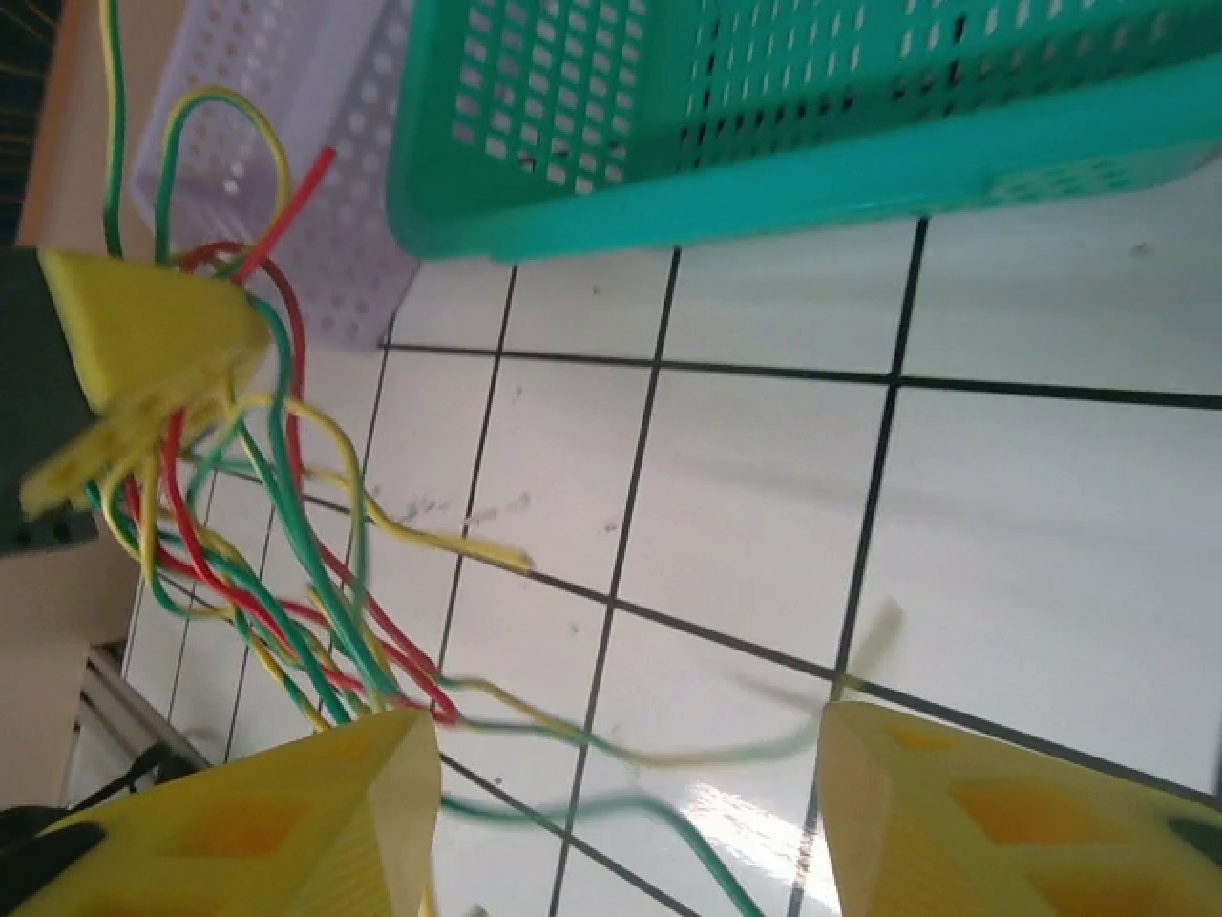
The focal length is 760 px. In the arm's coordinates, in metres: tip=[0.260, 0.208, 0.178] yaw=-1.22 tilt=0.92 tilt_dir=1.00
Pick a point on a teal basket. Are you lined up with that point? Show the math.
Teal basket: at (566, 125)
Going straight down, the gripper lands at: (987, 674)
Offset right in the picture ≈ -0.116 m
Offset up in the picture ≈ 0.213 m
Picture right, in the arm's axes = (cos(yaw), sin(yaw)) = (cos(-1.22), sin(-1.22)) = (0.344, -0.939)
Picture up, in the arm's axes = (-sin(yaw), cos(yaw)) = (0.939, 0.344)
Move = offset right × picture right + offset up × picture up = -0.116 × (0.344, -0.939) + 0.213 × (0.939, 0.344) = (0.160, 0.182) m
New position = tip + move = (0.260, 0.208) + (0.160, 0.182) = (0.420, 0.390) m
Distance to move = √(0.160² + 0.182²) = 0.242 m
Lined up (within 0.02 m)? 0.242 ≥ 0.02, so no
